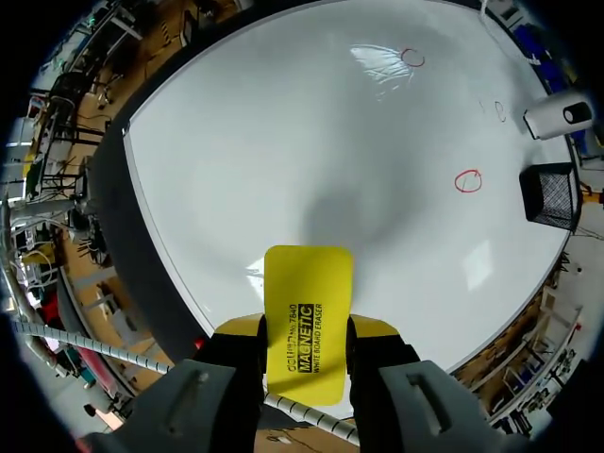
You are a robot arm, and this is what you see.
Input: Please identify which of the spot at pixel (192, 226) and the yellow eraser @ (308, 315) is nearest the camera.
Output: yellow eraser @ (308, 315)
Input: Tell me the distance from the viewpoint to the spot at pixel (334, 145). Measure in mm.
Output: 167
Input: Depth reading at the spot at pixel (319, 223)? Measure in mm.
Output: 178
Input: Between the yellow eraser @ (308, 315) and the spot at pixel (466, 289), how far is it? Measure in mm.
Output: 210
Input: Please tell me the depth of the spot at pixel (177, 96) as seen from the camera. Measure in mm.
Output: 168
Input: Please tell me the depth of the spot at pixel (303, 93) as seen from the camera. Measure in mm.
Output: 161
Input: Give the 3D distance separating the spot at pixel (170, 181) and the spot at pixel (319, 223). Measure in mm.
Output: 175
